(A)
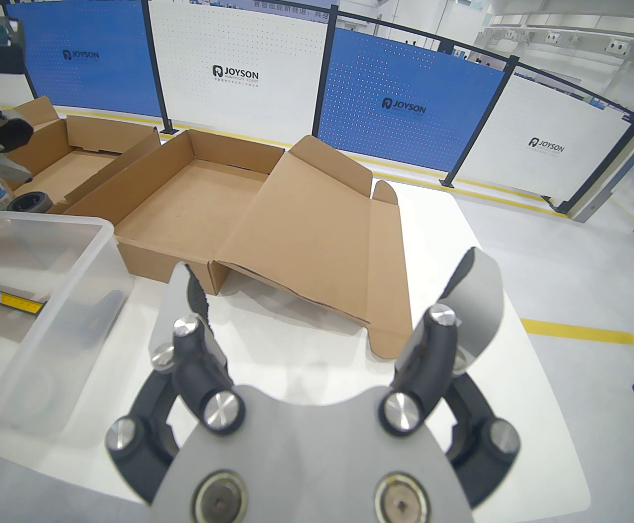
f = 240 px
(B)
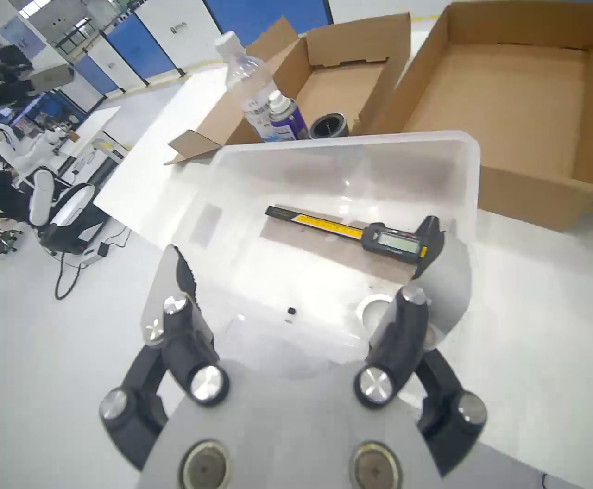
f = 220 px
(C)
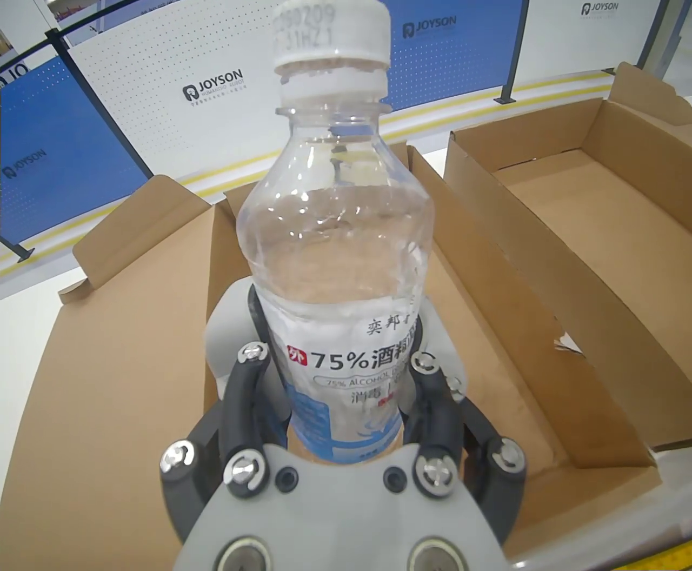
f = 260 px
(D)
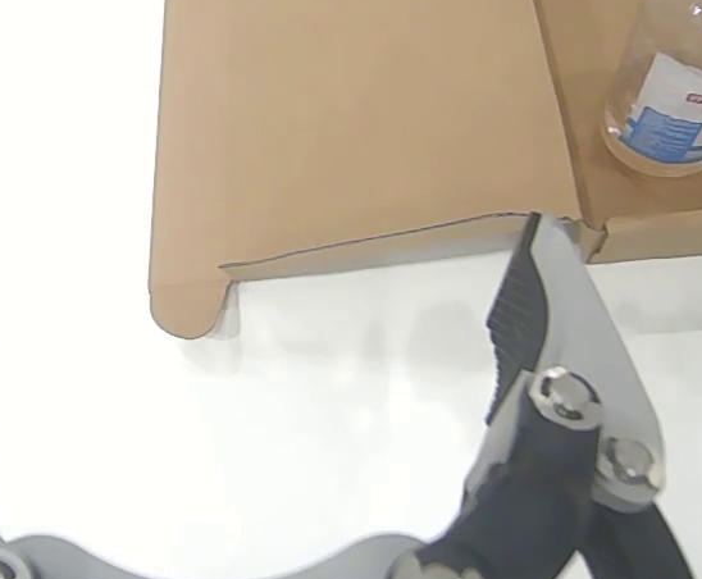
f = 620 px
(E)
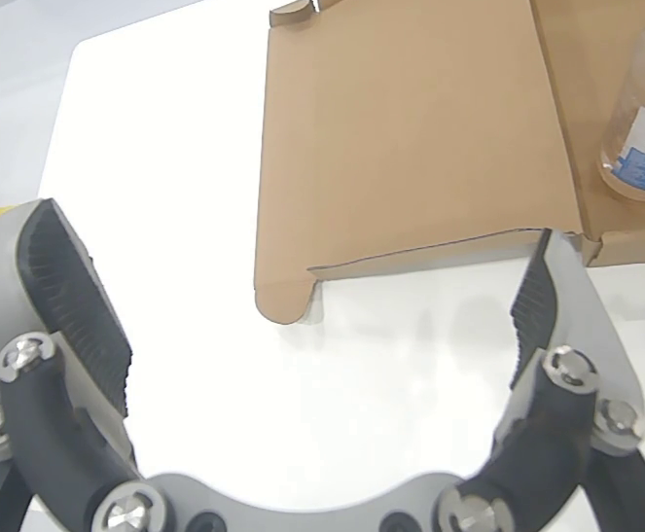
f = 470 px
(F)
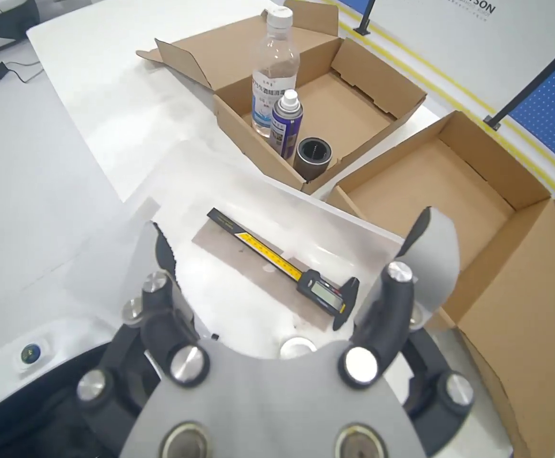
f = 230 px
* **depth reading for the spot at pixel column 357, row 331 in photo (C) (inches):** 3.1
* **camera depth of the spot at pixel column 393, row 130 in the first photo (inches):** 87.7
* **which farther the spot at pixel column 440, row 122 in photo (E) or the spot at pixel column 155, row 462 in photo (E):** spot at pixel column 155, row 462 in photo (E)
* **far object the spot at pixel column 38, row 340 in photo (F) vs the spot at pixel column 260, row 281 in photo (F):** spot at pixel column 38, row 340 in photo (F)
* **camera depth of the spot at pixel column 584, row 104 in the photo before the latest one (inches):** 14.8
